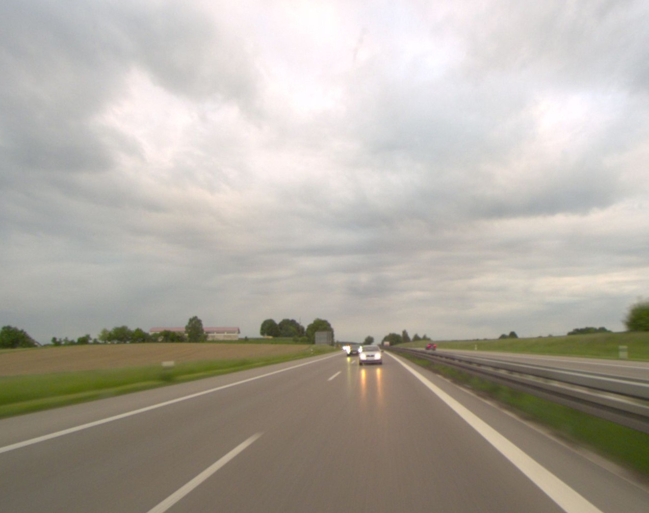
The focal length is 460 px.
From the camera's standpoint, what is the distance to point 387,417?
969 cm

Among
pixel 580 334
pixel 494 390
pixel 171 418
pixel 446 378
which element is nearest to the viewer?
pixel 171 418

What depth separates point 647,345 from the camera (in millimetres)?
38218

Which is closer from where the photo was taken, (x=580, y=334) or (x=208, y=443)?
(x=208, y=443)

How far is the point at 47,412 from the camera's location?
13150mm

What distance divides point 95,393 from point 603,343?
47035 mm

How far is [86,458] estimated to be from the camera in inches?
285

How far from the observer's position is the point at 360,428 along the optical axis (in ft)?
27.9

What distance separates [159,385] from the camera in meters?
19.9

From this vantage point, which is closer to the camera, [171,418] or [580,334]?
[171,418]

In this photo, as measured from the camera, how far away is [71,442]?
8.67 m

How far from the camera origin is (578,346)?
153ft

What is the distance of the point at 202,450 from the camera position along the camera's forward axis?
7.40 m

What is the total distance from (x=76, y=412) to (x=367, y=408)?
26.7 ft

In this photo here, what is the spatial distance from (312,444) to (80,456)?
3662 millimetres

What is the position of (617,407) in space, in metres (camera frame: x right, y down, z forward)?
(6.64, 3.32, 9.31)

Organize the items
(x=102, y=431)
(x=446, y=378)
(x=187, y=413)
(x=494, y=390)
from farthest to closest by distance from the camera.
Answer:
(x=446, y=378) → (x=494, y=390) → (x=187, y=413) → (x=102, y=431)

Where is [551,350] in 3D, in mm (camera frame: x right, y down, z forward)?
(26703, 10681, 50560)

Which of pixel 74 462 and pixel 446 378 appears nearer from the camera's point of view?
pixel 74 462

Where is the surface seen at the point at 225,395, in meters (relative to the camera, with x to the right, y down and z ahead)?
(-3.27, 4.71, 15.57)

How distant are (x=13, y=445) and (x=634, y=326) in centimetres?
5735

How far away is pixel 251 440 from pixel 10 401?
10.5m

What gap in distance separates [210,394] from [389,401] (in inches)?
277
